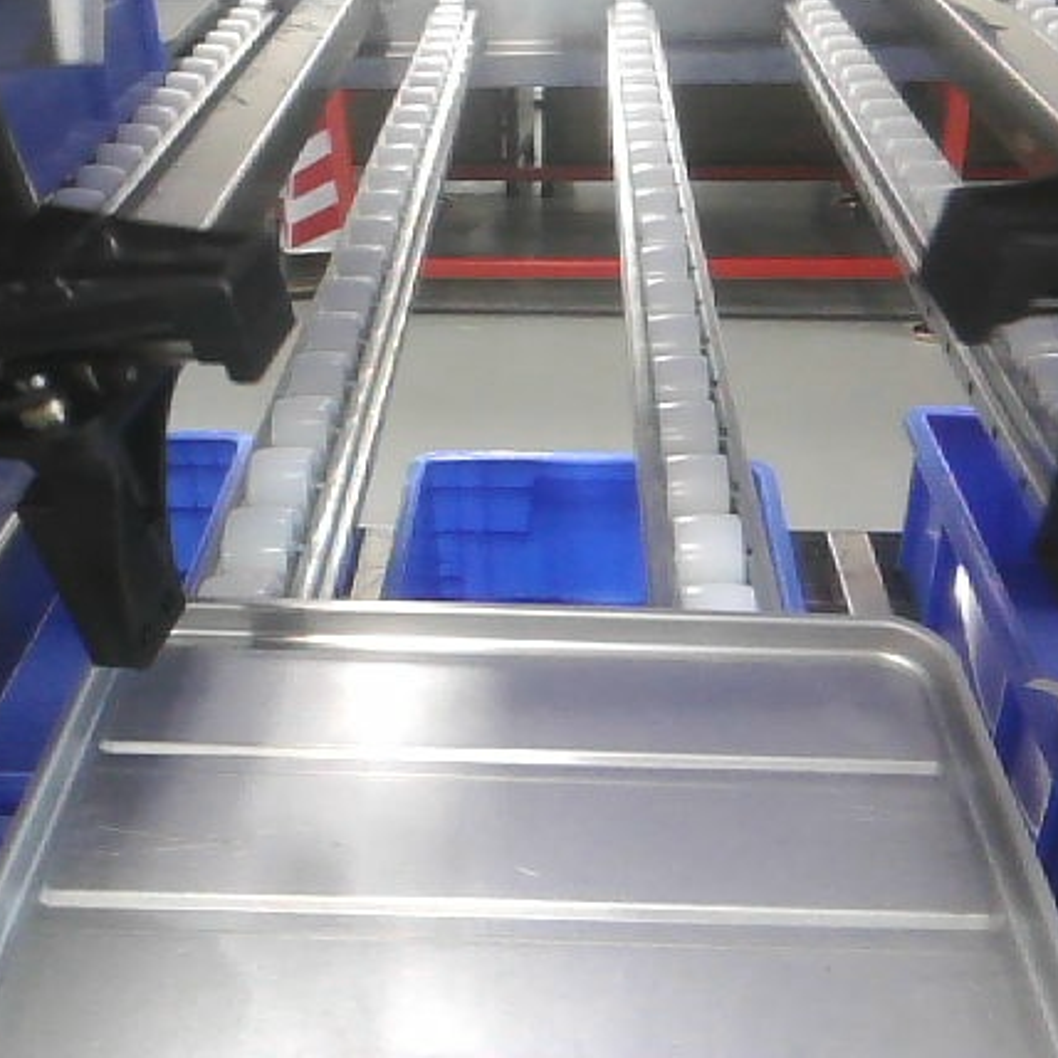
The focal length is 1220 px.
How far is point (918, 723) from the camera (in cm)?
32.9
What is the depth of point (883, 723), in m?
0.33
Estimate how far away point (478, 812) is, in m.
0.30
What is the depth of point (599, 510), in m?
1.11
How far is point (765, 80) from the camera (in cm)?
103.8
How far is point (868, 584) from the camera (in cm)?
117.4
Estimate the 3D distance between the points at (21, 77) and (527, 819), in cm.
20.4
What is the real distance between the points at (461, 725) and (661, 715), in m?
0.05
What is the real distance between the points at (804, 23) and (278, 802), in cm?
88.4
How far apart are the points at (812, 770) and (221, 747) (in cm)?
15.4
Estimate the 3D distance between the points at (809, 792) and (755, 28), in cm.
87.7
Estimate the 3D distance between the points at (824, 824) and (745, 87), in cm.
85.7
